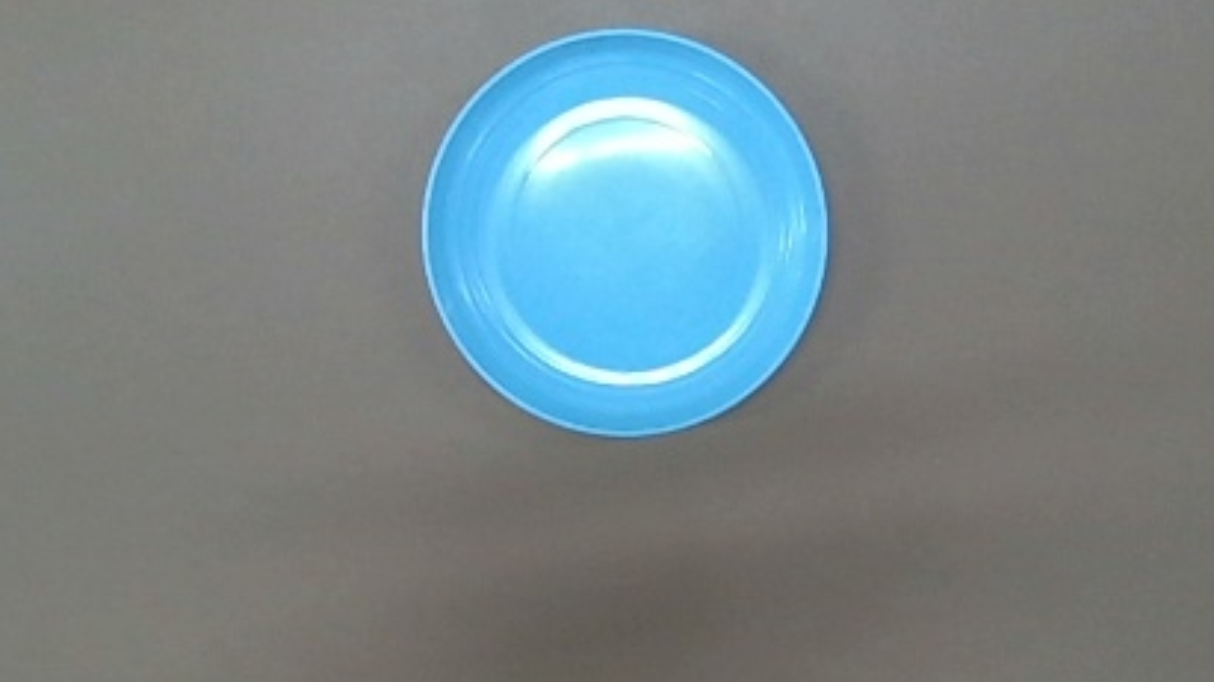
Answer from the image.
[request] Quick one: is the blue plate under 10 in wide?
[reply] Yes.
